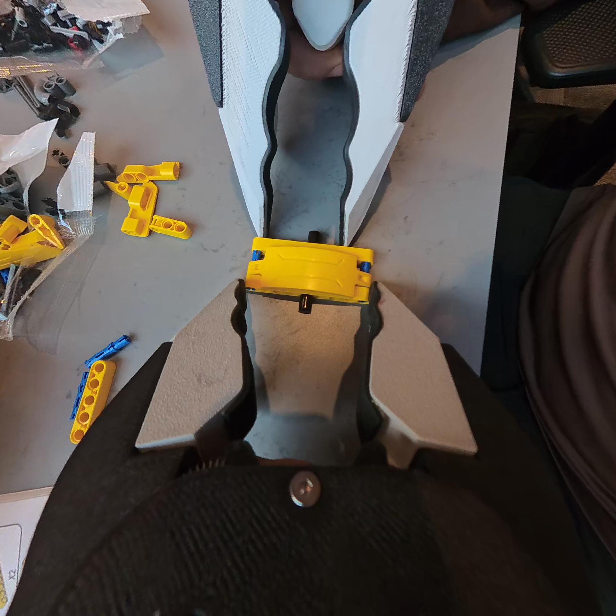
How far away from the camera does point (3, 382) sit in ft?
0.457

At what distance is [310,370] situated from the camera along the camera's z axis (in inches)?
5.60

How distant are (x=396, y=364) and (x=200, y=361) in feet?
0.205

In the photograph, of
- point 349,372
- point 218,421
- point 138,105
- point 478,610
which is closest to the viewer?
point 478,610

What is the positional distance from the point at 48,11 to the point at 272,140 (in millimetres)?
172

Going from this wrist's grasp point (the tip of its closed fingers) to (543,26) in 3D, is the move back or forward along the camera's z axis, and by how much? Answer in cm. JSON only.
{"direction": "forward", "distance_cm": 4.9}

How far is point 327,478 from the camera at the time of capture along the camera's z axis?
51 millimetres

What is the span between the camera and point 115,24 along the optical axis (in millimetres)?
172

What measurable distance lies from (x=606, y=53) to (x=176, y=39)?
0.321 metres

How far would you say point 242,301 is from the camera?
12.9 cm

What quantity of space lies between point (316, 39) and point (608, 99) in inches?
63.30

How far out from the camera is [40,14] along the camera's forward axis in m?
0.183

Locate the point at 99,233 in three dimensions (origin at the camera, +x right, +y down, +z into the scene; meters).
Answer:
(-0.129, -0.046, 0.160)

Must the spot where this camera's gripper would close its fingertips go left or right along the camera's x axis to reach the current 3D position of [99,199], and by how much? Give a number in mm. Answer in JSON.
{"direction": "left", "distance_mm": 133}

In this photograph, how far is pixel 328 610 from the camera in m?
0.037

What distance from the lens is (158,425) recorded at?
0.065 m

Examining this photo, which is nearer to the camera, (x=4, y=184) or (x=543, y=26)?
(x=4, y=184)

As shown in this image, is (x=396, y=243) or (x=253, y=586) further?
(x=396, y=243)

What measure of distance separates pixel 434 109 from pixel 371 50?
0.108m

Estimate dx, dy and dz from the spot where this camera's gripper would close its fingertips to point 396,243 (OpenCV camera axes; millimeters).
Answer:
(55, -25, 7)

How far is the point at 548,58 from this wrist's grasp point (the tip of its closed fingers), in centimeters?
26.0

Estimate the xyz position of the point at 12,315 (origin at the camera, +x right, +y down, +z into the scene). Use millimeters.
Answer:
(-141, 4, 123)

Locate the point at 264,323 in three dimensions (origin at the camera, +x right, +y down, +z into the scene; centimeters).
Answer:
(-2.5, 0.9, 14.8)

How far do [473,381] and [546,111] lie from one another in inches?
27.04

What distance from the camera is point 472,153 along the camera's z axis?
17.4 cm

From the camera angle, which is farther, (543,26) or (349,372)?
(543,26)

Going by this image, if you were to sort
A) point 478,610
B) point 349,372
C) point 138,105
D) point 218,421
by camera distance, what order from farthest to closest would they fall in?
point 138,105, point 349,372, point 218,421, point 478,610
